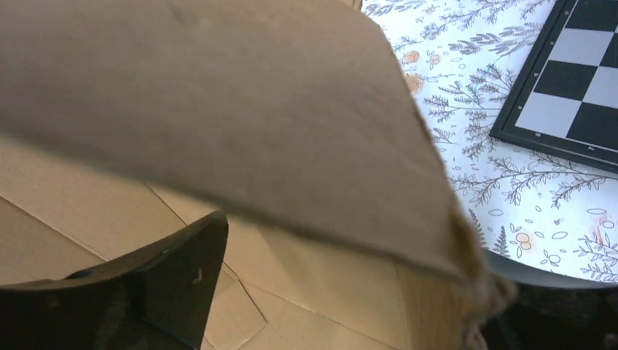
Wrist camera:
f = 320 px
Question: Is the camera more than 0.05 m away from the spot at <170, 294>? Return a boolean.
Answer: true

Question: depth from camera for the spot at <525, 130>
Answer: 0.259 m

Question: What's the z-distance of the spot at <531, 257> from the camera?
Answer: 0.241 m

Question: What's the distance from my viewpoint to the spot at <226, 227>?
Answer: 0.150 m

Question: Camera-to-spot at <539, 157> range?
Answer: 0.266 m

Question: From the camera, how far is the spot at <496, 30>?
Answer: 0.327 m

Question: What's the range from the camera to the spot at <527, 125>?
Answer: 0.259 m

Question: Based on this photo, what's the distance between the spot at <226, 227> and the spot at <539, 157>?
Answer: 0.265 m

